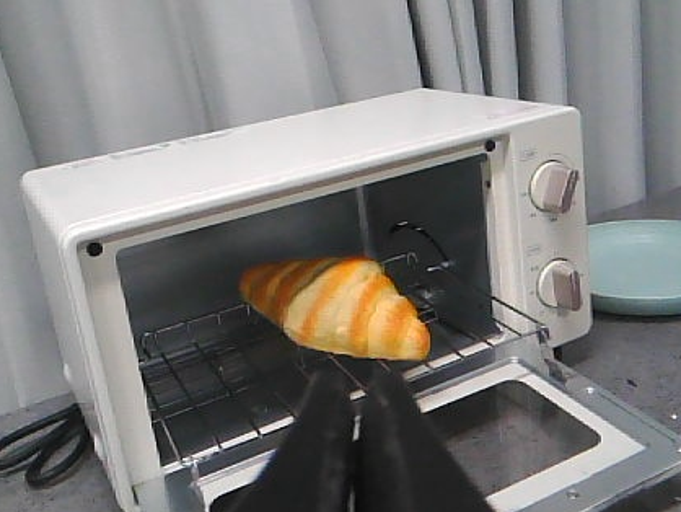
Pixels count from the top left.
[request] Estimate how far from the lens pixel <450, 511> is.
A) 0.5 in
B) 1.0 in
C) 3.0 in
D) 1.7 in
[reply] C) 3.0 in
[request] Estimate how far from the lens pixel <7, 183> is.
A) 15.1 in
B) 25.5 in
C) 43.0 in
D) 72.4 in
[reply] B) 25.5 in
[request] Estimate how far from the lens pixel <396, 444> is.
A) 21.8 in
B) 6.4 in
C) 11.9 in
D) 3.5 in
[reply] D) 3.5 in
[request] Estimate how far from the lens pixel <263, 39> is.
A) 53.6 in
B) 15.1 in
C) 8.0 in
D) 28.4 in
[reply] D) 28.4 in
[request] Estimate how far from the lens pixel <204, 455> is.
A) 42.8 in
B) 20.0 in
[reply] B) 20.0 in
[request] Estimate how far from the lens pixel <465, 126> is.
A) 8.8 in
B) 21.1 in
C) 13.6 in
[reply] B) 21.1 in
